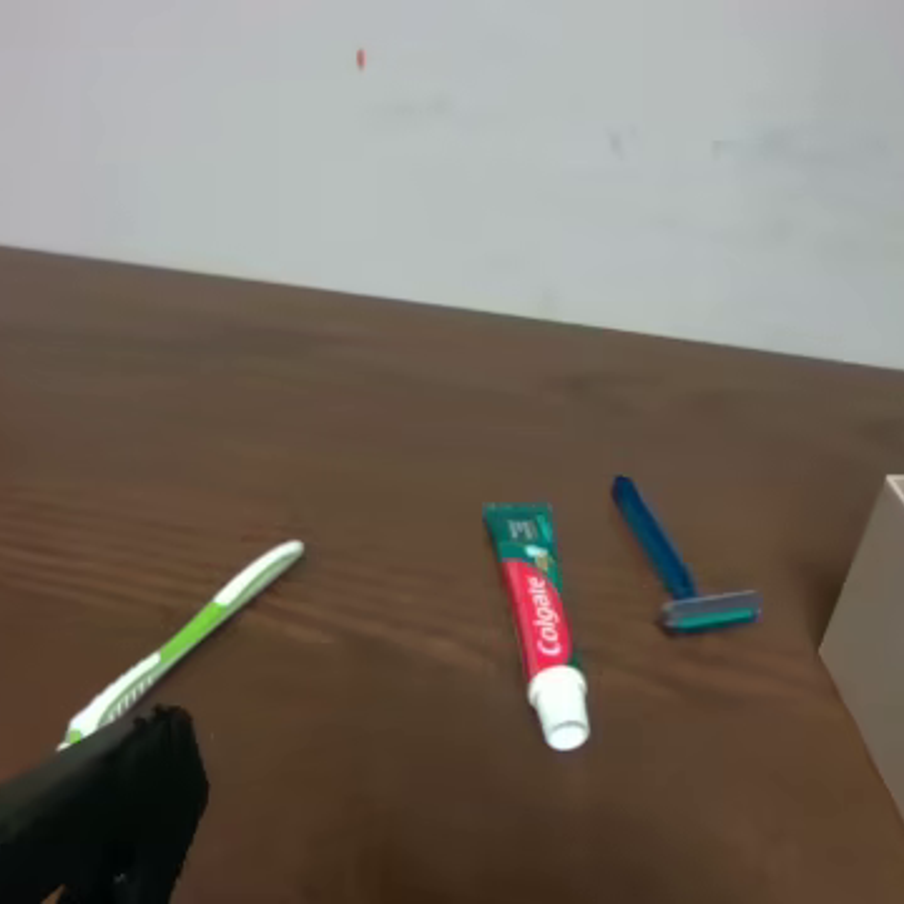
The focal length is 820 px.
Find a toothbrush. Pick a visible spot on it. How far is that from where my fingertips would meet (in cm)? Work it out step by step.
Where the fingertips would meet: at (562, 743), depth ≈ 9.5 cm
Toothbrush: at (269, 566), depth ≈ 34.6 cm
Ahead = object depth − fingertip depth = 34.6 − 9.5 = 25.1 cm
Right of the fingertips ≈ -12.7 cm
Down from the fingertips ≈ 1.4 cm
Straight-line distance = √(ahead² + right² + down²) = √(25.1² + (-12.7)² + 1.4²) = 28.2 cm
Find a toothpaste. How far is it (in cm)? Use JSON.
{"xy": [521, 523], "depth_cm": 38.6}
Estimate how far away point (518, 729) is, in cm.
30.0
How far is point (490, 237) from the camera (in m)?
0.597
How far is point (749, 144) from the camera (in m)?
0.546
